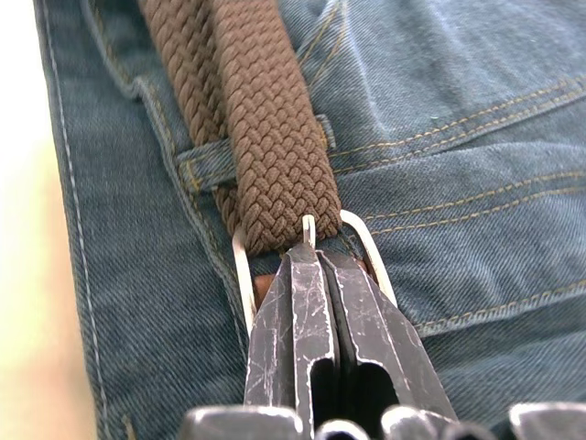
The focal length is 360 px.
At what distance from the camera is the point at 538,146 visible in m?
0.136

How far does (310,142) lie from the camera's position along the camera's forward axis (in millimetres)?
104

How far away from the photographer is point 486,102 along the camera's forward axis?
0.146 metres

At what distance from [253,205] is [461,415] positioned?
77 millimetres

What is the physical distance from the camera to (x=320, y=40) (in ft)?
0.415

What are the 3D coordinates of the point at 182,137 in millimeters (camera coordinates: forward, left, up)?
(116, 36, 27)

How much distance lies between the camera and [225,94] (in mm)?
105

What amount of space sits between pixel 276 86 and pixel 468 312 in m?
0.088

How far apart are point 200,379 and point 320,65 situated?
0.107 meters

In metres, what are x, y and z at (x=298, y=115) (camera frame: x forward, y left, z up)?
(0.106, -0.001, 0.031)

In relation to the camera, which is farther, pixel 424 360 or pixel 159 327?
pixel 159 327

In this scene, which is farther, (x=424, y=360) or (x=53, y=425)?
(x=53, y=425)

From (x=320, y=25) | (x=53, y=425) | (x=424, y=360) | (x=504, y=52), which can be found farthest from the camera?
(x=504, y=52)

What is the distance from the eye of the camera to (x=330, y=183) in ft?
0.338

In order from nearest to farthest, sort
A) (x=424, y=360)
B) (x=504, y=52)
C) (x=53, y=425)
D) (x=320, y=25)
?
(x=424, y=360), (x=53, y=425), (x=320, y=25), (x=504, y=52)

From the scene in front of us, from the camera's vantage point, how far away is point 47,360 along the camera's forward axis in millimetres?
102

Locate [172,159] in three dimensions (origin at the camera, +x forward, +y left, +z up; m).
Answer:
(0.114, 0.039, 0.019)

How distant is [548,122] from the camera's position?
0.148 m

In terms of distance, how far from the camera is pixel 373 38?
0.491ft

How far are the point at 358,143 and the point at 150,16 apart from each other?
8.1 cm

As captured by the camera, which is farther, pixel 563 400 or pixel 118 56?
pixel 118 56

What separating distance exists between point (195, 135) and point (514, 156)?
114 mm

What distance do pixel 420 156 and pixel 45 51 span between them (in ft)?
0.453
